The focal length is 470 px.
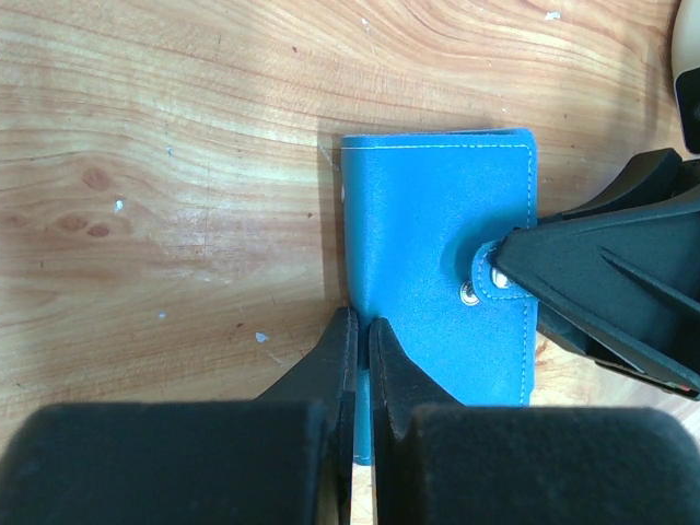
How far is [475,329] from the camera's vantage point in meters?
0.151

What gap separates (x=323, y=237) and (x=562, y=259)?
0.076 metres

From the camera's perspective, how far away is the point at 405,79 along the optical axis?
0.491ft

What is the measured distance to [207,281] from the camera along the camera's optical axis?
0.125 meters

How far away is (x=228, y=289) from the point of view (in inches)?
5.05

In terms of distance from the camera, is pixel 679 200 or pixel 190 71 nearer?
pixel 190 71

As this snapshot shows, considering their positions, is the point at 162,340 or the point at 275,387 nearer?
the point at 275,387

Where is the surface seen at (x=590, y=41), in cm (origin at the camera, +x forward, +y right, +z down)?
(20.2, 10.6, -9.7)

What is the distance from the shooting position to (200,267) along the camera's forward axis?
123mm

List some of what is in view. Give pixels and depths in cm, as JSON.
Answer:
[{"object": "card holder", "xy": [439, 219], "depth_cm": 14.0}]

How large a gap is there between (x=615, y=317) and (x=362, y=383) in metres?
0.088

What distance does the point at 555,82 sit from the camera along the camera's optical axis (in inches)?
7.60

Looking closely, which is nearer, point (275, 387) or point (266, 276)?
point (275, 387)

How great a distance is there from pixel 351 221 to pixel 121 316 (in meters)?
0.064

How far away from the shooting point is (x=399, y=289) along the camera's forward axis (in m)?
0.141

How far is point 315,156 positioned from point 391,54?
0.136 feet

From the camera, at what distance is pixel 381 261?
0.449 feet

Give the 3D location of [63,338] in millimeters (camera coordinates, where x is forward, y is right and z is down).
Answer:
(108, -65, 17)
